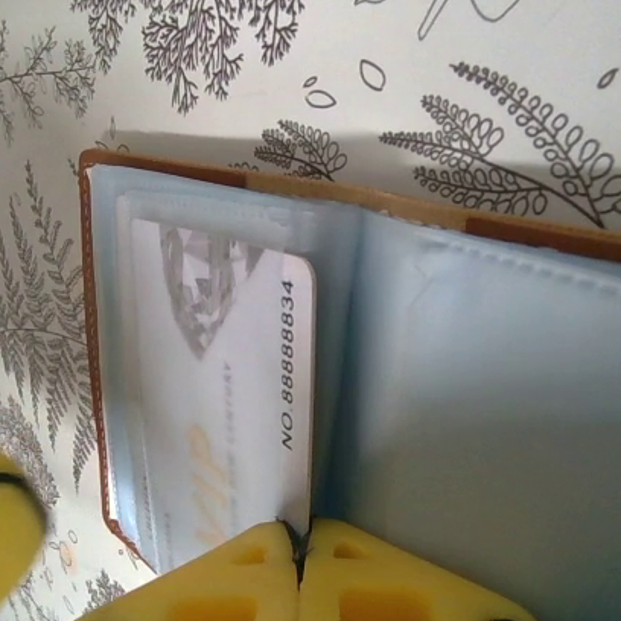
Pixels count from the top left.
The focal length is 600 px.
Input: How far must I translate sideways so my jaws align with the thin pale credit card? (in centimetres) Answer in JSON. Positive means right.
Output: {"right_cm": -1.2}
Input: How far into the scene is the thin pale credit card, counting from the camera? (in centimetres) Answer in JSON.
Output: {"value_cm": 9.4}
